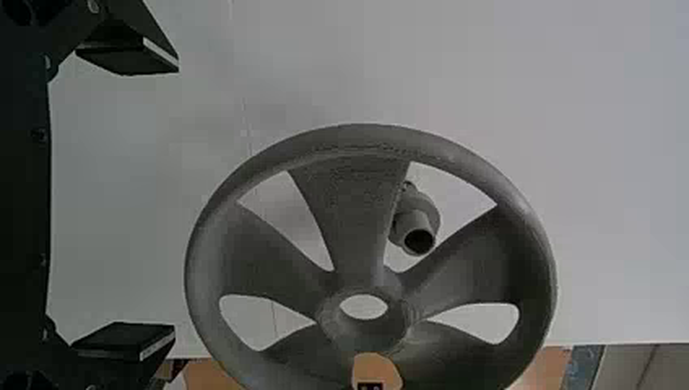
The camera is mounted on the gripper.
Judging by depth only, is the spot at pixel <366, 168> nearer to the viewer than the spot at pixel <88, 121>?
[A] No
[B] Yes
[B]
Find the distance between the spot at pixel <176, 85> and the spot at pixel <493, 80>.
[A] 66 centimetres
[B] 38 centimetres
[B]
depth from camera for the spot at pixel <592, 137>
[A] 45 centimetres
[B] 78 centimetres
[A]
Can you tell me which is farther away, the spot at pixel <493, 80> or the spot at pixel <145, 319>?
[A] the spot at pixel <493, 80>
[B] the spot at pixel <145, 319>
[B]
Give the depth of the spot at pixel <176, 85> relative to the camera.
[A] 75 centimetres
[B] 41 centimetres
[B]
what depth is the spot at pixel <402, 280> at
[A] 45 centimetres
[B] 27 centimetres
[C] 77 centimetres
[B]
